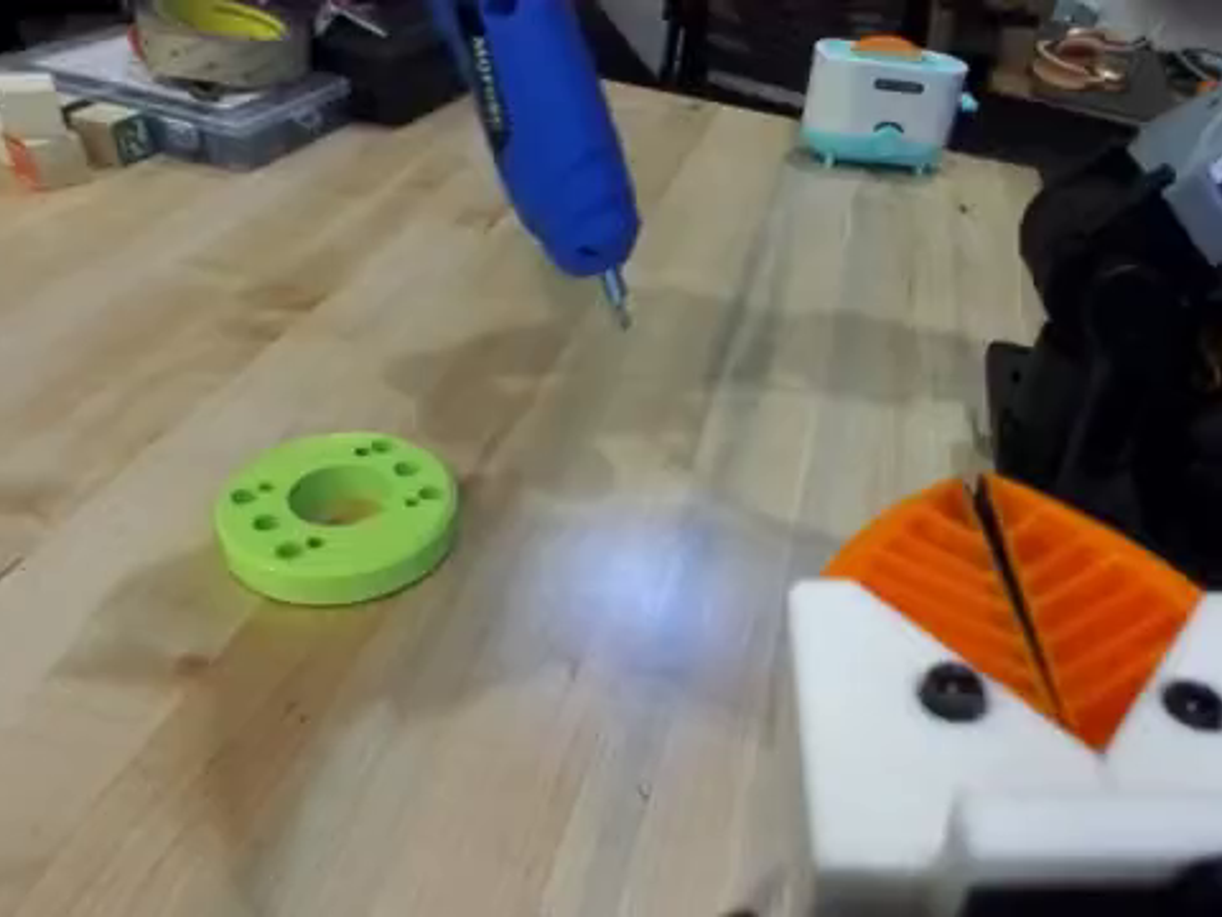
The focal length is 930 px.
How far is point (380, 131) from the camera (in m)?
0.72
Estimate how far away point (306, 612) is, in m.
0.34
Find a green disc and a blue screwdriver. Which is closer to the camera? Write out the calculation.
Green disc: pixel (337, 513), depth ≈ 38.3 cm
Blue screwdriver: pixel (512, 39), depth ≈ 28.9 cm
Comparison: 28.9 < 38.3
Answer: blue screwdriver
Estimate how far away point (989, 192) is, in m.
0.83
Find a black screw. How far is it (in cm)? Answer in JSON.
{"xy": [953, 689], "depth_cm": 11.5}
